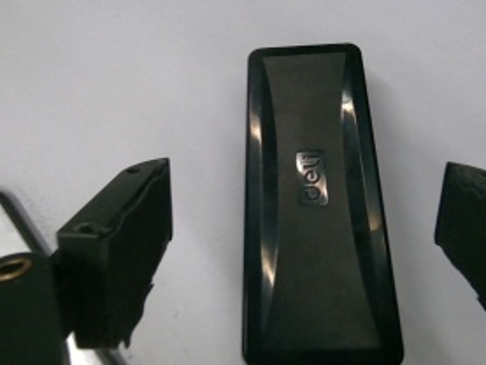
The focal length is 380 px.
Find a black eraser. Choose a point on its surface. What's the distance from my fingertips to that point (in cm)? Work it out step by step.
Where the fingertips would meet: at (296, 176), depth ≈ 11.2 cm
Black eraser: at (316, 207), depth ≈ 13.3 cm
Forward = object depth - fingertip depth = 13.3 - 11.2 = 2.1 cm
Right of the fingertips ≈ 0.9 cm
Down from the fingertips ≈ 1.2 cm
Distance = √(forward² + right² + down²) = √(2.1² + 0.9² + 1.2²) = 2.6 cm
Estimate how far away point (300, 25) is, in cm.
20.4
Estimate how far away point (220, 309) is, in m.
0.147
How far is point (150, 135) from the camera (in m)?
0.183
